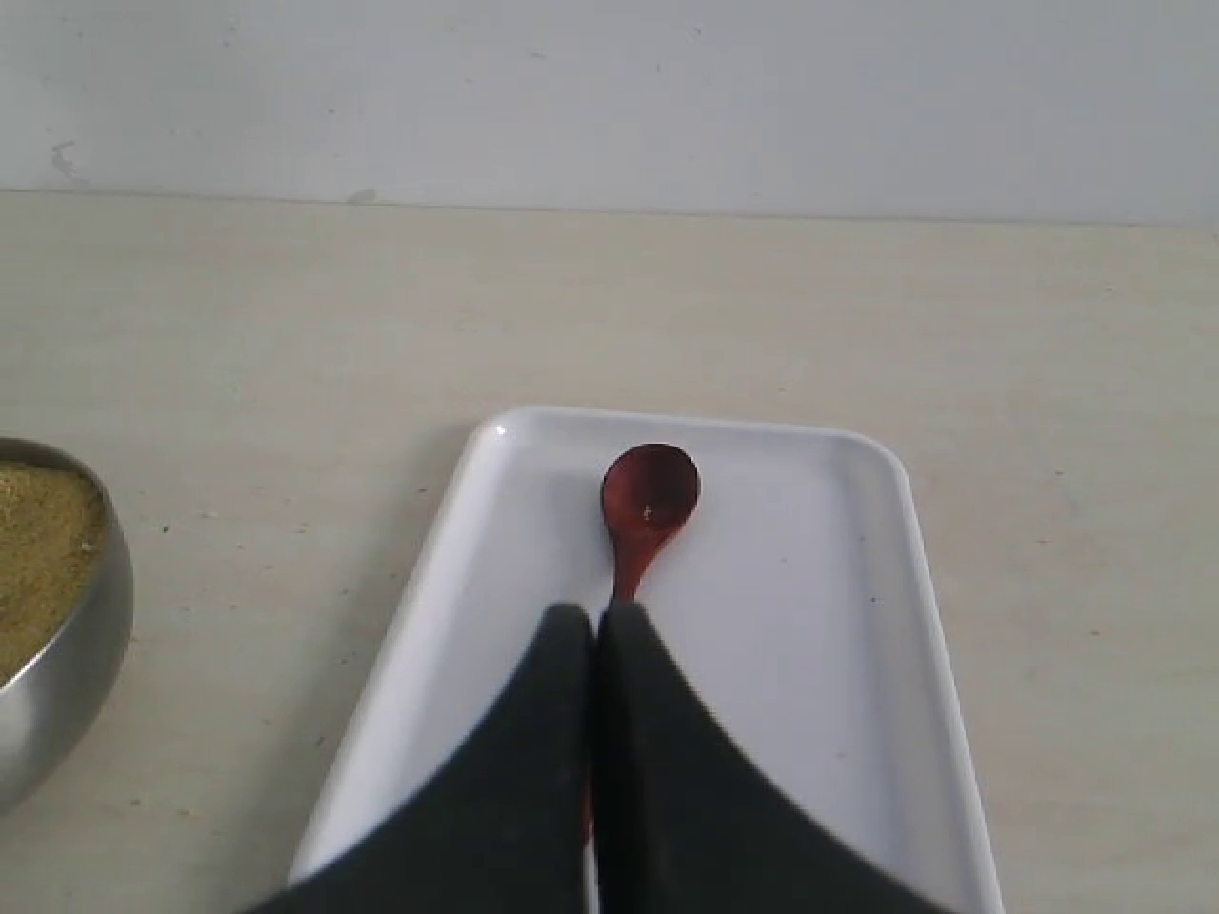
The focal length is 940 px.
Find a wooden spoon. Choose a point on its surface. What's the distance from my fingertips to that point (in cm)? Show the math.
Where the fingertips would meet: at (600, 665), depth ≈ 12.0 cm
Wooden spoon: at (648, 499), depth ≈ 38.9 cm
Forward = object depth - fingertip depth = 38.9 - 12.0 = 26.9 cm
Right of the fingertips ≈ 1.9 cm
Down from the fingertips ≈ 0.3 cm
Straight-line distance = √(forward² + right² + down²) = √(26.9² + 1.9² + 0.3²) = 27.0 cm
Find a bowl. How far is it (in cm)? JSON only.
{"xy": [77, 657], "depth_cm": 26.1}
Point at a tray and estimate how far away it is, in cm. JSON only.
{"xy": [839, 631], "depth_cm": 34.9}
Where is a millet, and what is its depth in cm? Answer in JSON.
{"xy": [39, 553], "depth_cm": 29.7}
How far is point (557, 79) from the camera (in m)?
0.611
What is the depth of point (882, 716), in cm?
31.9
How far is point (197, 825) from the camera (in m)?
0.287
